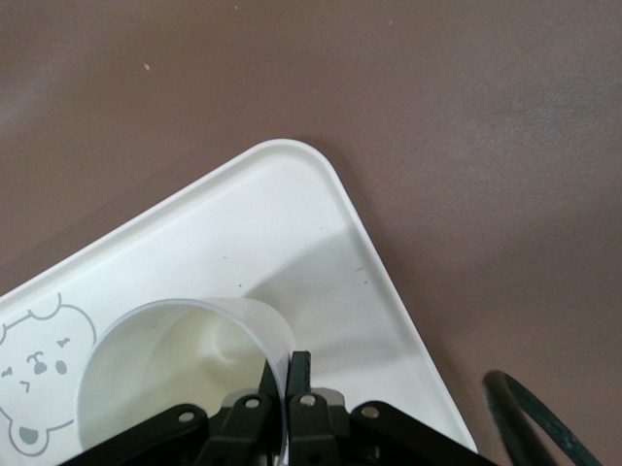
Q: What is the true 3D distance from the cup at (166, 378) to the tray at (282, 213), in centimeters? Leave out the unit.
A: 10.3
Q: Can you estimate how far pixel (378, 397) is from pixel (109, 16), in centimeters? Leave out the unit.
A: 27.9
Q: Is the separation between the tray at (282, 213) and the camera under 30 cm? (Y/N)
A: Y
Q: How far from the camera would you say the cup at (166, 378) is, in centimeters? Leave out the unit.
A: 18.1
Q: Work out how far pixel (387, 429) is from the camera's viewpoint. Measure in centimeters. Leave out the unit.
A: 10.1
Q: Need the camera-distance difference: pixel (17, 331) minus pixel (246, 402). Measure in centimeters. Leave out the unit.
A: 13.6
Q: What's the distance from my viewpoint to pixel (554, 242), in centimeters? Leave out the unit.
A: 19.1
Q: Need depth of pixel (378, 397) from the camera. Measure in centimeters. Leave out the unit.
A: 21.0
